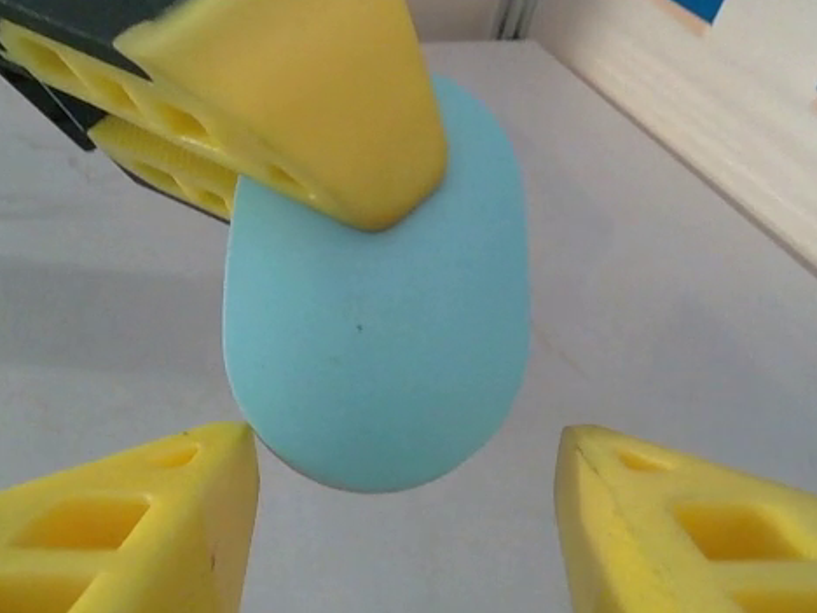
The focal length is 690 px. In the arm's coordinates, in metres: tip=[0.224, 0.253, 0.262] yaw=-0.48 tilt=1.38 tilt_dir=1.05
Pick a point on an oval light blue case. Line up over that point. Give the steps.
Oval light blue case: at (376, 350)
Where the gripper would land: (407, 457)
Offset right in the image ≈ -0.009 m
Offset up in the image ≈ 0.003 m
Image right, in the arm's axes = (cos(yaw), sin(yaw)) = (cos(-0.48), sin(-0.48)) = (0.887, -0.462)
Image up, in the arm's axes = (-sin(yaw), cos(yaw)) = (0.462, 0.887)
Move = offset right × image right + offset up × image up = -0.009 × (0.887, -0.462) + 0.003 × (0.462, 0.887) = (-0.007, 0.007) m
New position = tip + move = (0.224, 0.253) + (-0.007, 0.007) = (0.217, 0.260) m
Distance to move = √((-0.007)² + 0.007²) = 0.010 m
Lined up before the move (within 0.02 m)? 0.010 < 0.02, so yes
